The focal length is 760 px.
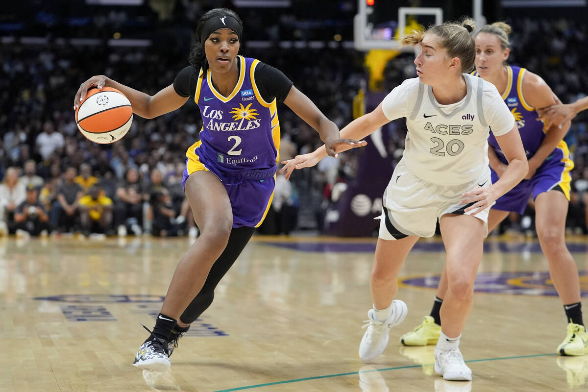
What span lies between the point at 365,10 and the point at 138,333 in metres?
8.99

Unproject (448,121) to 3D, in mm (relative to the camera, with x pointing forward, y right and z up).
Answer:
(4031, 819, 393)

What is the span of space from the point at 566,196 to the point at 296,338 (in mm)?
2017

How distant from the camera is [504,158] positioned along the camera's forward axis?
5.16 m

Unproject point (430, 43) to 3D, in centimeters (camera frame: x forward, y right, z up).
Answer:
(397, 71, 80)

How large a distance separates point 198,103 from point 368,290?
12.9 ft

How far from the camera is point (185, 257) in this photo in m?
4.04

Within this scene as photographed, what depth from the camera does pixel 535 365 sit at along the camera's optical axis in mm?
4375

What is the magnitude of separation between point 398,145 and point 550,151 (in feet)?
50.1

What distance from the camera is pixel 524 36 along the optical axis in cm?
2567

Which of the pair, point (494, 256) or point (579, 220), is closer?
point (494, 256)

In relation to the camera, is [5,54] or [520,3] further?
[520,3]

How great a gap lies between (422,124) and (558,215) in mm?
1335

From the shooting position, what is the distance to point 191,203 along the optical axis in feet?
13.9

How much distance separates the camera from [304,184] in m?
18.4

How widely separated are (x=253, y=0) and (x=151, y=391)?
2366 centimetres

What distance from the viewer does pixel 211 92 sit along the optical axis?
4203 mm

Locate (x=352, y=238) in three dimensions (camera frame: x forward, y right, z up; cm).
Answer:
(1459, 111, -82)

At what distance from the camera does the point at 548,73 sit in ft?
79.3

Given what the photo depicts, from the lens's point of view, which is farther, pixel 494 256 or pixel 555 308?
pixel 494 256

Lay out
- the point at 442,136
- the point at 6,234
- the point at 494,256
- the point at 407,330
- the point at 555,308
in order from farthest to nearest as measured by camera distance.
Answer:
the point at 6,234, the point at 494,256, the point at 555,308, the point at 407,330, the point at 442,136

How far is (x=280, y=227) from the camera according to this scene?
52.2 feet

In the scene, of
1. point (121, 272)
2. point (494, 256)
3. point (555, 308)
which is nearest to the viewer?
point (555, 308)
